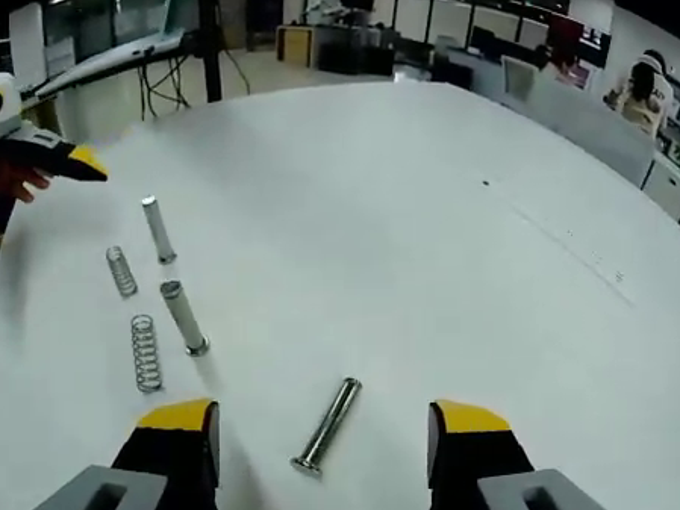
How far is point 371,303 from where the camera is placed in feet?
0.740

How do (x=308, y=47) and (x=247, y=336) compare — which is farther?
(x=308, y=47)

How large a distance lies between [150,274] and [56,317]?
9.2 centimetres

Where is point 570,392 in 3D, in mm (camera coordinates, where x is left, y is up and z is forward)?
(-173, -98, 176)

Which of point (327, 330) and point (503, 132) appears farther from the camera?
point (503, 132)

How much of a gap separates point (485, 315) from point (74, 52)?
520.7 centimetres

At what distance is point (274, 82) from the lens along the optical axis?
11.974 feet

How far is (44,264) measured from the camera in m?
0.215

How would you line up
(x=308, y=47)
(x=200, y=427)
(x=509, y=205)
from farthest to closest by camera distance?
1. (x=308, y=47)
2. (x=509, y=205)
3. (x=200, y=427)

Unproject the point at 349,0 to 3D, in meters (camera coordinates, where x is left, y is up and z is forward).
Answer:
(-0.261, 4.186, 4.074)

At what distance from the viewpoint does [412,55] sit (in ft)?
14.322

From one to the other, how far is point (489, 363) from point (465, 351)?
0.020m

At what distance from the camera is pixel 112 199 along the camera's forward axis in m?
0.301

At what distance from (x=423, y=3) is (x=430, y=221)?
5441 millimetres

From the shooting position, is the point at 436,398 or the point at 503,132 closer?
the point at 436,398

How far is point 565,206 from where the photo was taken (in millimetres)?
395

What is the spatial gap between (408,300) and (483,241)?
12.3 centimetres

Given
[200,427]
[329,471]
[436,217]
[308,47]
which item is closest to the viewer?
[200,427]

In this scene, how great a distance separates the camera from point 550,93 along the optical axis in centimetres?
78.5

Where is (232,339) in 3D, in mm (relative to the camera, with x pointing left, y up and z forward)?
(68, -54, 191)

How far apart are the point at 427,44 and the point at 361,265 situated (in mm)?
5296

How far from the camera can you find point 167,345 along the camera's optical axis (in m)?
0.180

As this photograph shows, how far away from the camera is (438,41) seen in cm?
387.0
